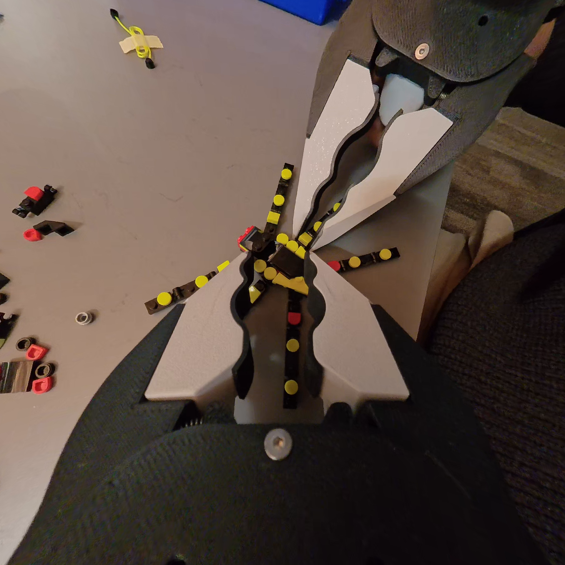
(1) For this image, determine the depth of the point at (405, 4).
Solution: 108 mm
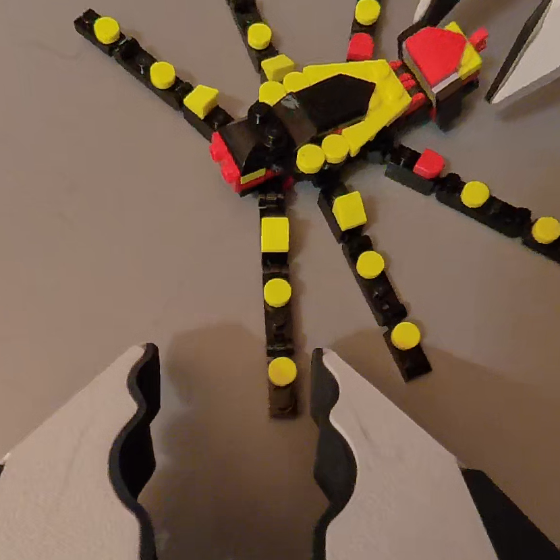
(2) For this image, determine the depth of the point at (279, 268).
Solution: 168 mm
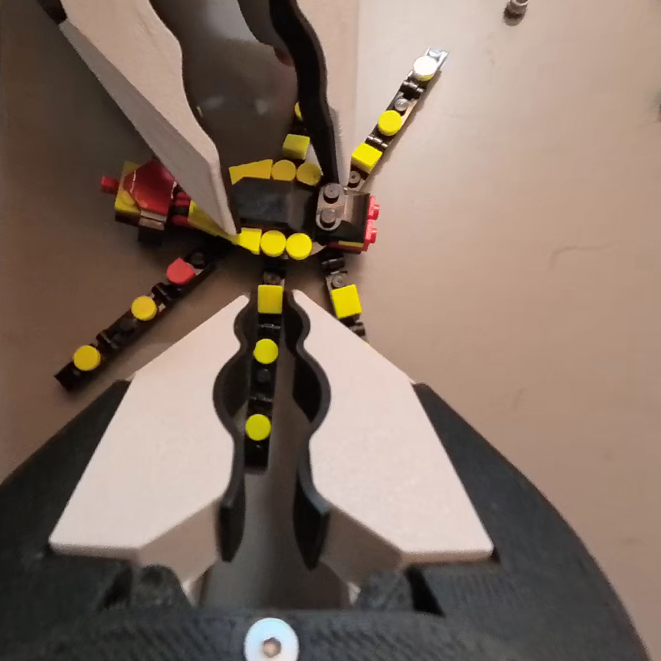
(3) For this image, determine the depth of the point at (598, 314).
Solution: 161 mm
